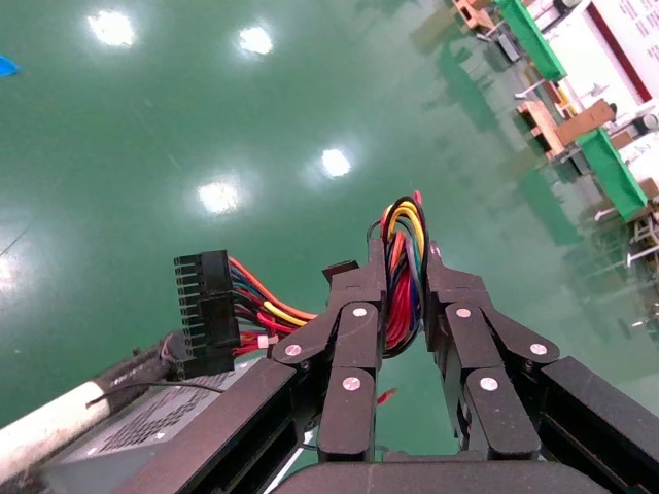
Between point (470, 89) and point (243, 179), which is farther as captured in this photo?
point (470, 89)

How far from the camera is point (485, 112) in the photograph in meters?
4.31

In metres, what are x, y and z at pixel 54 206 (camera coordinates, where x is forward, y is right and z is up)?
(1.267, -0.729, 0.108)

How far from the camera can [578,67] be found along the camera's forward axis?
604.0cm

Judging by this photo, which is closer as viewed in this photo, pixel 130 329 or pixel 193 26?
pixel 130 329

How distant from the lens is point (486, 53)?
5.40 meters

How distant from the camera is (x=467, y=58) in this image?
4.68 m

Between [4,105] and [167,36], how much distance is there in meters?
0.73

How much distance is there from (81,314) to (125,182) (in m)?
0.44

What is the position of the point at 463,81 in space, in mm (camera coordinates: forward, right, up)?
(4255, 1307, 1604)

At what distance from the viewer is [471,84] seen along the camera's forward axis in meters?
4.36

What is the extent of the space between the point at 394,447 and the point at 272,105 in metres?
1.54

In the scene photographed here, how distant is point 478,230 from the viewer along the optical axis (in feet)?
9.99

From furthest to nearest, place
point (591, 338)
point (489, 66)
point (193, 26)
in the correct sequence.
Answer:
point (489, 66) → point (591, 338) → point (193, 26)

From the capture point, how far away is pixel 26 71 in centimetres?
138.4

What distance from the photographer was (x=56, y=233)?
1238 mm

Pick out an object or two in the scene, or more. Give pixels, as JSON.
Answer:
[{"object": "black connector", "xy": [204, 310]}]

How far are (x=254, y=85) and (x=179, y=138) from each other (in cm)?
56.8
